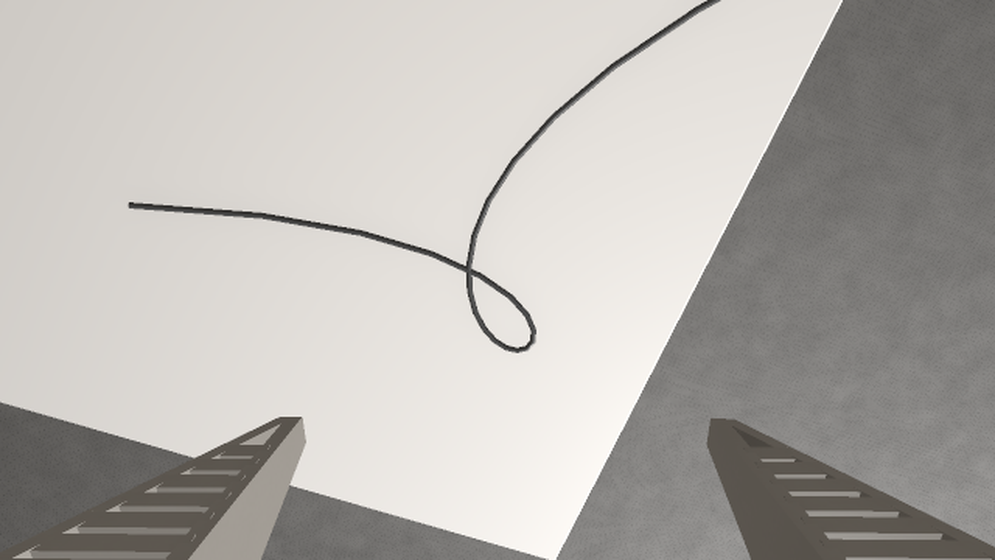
Robot, how far forward along the gripper's axis is point [534, 297] from your fingertips? Answer: 28.0cm
How far laterally do the gripper fingers have to travel to be aligned with point [534, 297]? Answer: Right 2.0cm
Which one's nearer to the gripper jaws — point [20, 257] or point [552, 380]? Answer: Point [552, 380]
